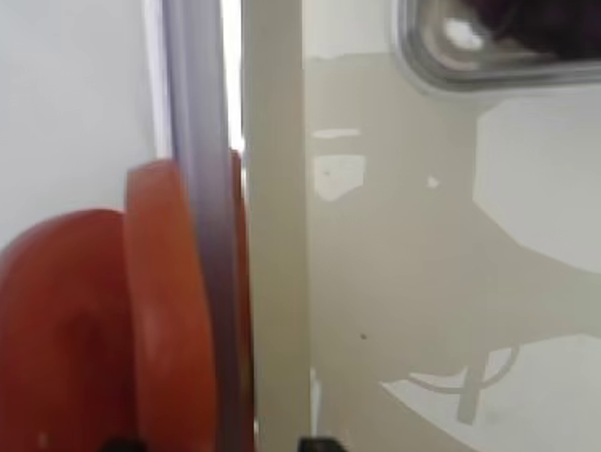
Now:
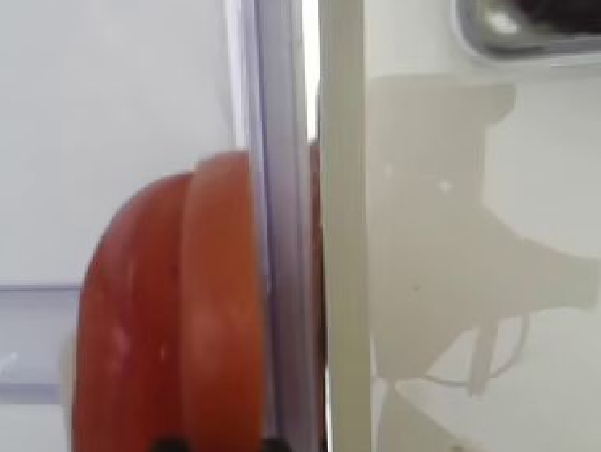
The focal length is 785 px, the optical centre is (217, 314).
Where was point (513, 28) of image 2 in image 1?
[474, 41]
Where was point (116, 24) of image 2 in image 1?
[14, 22]
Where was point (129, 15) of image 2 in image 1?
[29, 11]
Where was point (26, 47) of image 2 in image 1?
out of view
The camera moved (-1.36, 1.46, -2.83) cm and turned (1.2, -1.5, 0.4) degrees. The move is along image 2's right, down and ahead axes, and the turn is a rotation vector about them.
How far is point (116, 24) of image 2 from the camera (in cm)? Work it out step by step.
In image 1: (14, 22)
Lens distortion: small
With the camera's turn undone = (14, 22) rotated by (-1.2, 1.5, -0.4) degrees = (35, 44)
Disparity in x = 35 - 116 = -81 px
Pixels from centre = 35 - 217 = -182 px
Depth = (focal length * move right - pixels from centre * move ahead) / disparity = (785 * (-1.36) - (-182) * (-2.83)) / (-81) = (-1067.6 - 515.06) / (-81) = -1582.66 / (-81) = 19.5 cm
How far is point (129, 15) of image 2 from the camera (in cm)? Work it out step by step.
In image 1: (29, 11)
Lens distortion: small
With the camera's turn undone = (29, 11) rotated by (-1.2, 1.5, -0.4) degrees = (50, 33)
Disparity in x = 50 - 129 = -79 px
Pixels from centre = 50 - 217 = -167 px
Depth = (focal length * move right - pixels from centre * move ahead) / disparity = (785 * (-1.36) - (-167) * (-2.83)) / (-79) = (-1067.6 - 472.61) / (-79) = -1540.21 / (-79) = 19.5 cm
